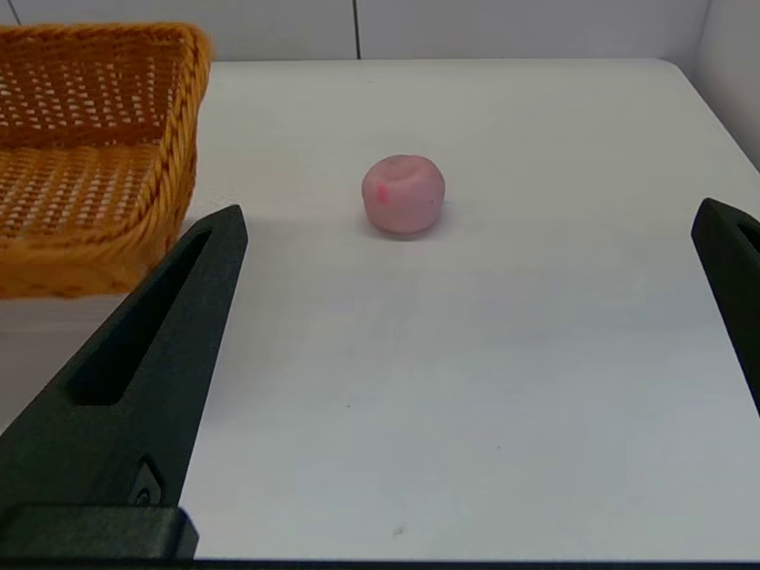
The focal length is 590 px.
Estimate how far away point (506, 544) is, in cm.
26.1
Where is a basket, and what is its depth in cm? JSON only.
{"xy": [4, 178], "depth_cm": 41.0}
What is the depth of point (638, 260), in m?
0.406
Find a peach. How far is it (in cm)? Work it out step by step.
Location: (402, 194)
Edge pixels: (403, 155), (403, 239)
Size in pixels = 239 - 155 = 84 px
Physical size ~ 5.9 cm
Depth = focal length * physical size / size in pixels = 590 * 5.9 / 84 = 41.4 cm
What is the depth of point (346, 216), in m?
0.455
